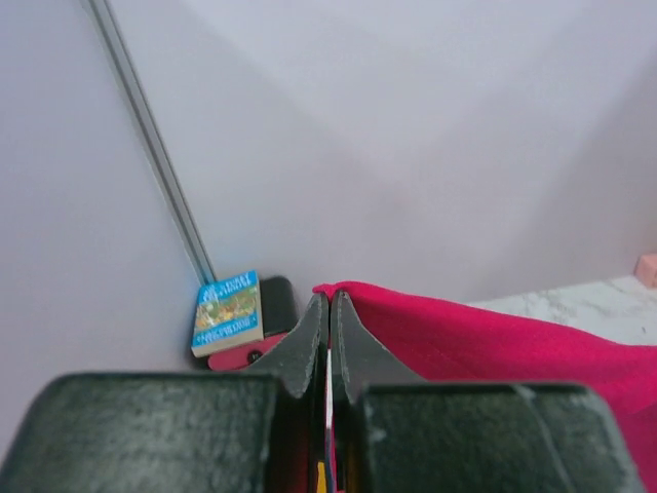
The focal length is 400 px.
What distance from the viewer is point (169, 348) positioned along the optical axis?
70.1 centimetres

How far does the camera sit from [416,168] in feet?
2.689

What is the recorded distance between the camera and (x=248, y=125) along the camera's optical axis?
29.78 inches

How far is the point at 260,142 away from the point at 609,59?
0.664 meters

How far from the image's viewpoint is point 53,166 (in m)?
0.485

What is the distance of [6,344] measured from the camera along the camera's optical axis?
1.244 feet

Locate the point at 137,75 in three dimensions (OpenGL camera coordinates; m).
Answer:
(-0.345, 0.301, -0.697)

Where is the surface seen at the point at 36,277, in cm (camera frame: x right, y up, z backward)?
(-32.1, -3.2, -42.9)

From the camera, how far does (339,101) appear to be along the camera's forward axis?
0.744 m

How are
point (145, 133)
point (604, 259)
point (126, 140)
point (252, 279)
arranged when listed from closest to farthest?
1. point (126, 140)
2. point (145, 133)
3. point (252, 279)
4. point (604, 259)

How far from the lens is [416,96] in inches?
29.37

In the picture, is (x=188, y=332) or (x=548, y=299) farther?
(x=548, y=299)

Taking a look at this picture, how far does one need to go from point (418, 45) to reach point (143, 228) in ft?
1.877

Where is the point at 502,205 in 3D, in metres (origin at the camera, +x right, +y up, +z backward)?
(0.366, 0.092, -0.874)

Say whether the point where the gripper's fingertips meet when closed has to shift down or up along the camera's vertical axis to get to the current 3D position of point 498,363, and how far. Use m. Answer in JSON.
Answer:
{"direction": "down", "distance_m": 0.028}

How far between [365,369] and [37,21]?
647 mm

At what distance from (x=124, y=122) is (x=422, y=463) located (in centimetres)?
77.8

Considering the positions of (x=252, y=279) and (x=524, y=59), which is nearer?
(x=524, y=59)

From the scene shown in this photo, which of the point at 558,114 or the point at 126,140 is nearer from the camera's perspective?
the point at 126,140

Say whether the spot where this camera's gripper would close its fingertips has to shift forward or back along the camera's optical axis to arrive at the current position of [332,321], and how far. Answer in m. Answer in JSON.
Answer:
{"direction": "back", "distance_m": 0.039}

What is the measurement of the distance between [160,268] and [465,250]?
2.127ft

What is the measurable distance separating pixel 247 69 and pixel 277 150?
154 millimetres

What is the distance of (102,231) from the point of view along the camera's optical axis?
56.4 centimetres

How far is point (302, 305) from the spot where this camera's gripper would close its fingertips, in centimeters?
84.6

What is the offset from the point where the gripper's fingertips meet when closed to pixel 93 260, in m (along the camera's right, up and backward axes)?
(-0.320, 0.002, -0.384)

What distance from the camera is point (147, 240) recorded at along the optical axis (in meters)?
0.689

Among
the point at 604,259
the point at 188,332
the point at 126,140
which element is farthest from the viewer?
the point at 604,259
